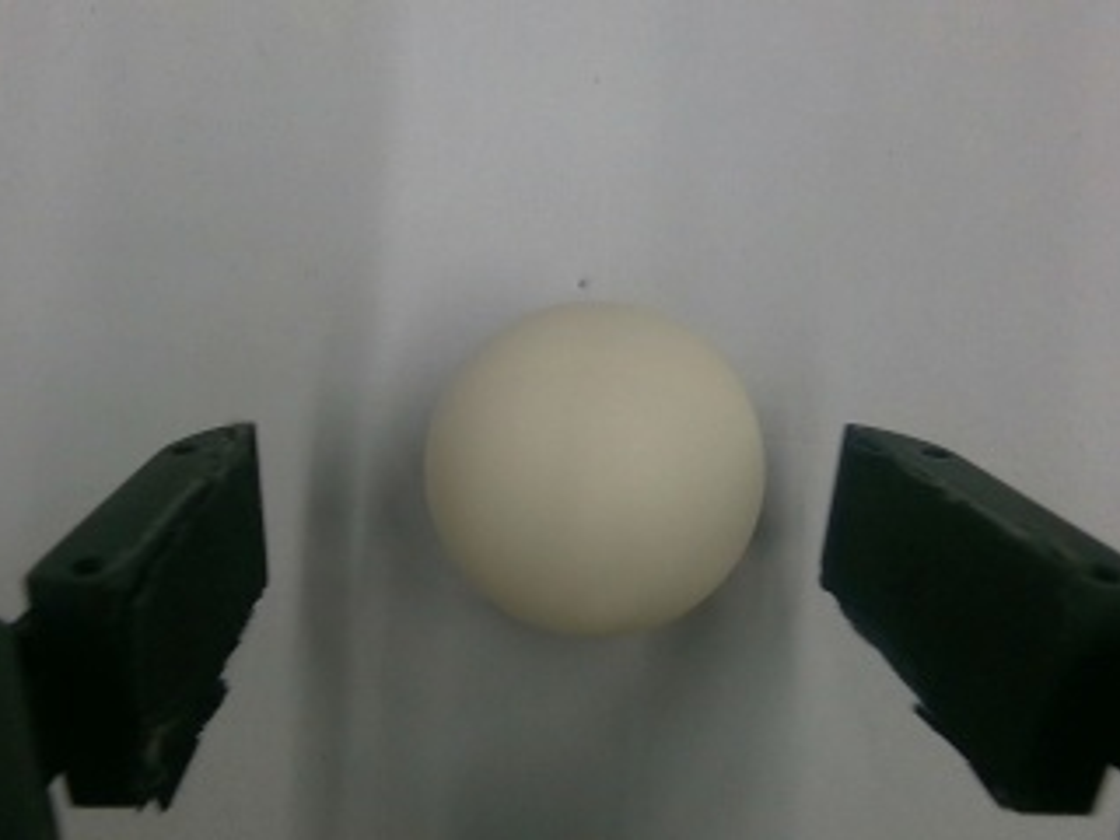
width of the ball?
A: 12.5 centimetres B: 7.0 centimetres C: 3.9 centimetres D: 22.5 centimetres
C: 3.9 centimetres
